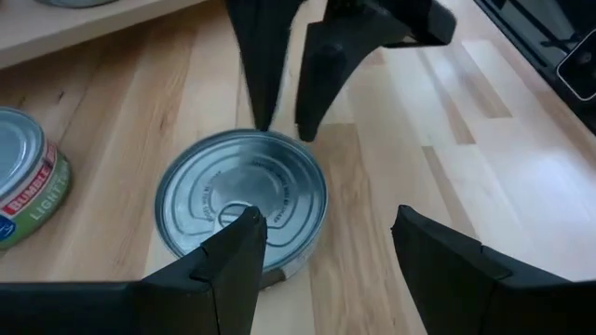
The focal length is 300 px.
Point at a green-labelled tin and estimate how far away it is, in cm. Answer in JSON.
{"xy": [33, 164], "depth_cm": 16.1}
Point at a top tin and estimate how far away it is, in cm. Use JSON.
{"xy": [21, 133], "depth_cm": 17.1}
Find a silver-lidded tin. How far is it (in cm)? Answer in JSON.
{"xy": [247, 167], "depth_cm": 15.8}
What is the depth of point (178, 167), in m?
0.158
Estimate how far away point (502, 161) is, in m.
0.213
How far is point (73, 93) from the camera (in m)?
0.239
